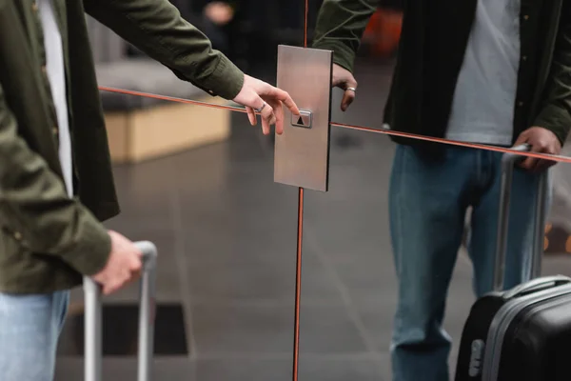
[request] How far is the jacket cuff near x=89, y=248 from me, looking through this camera, in meters? Return JSON.
[reply] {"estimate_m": 2.79}
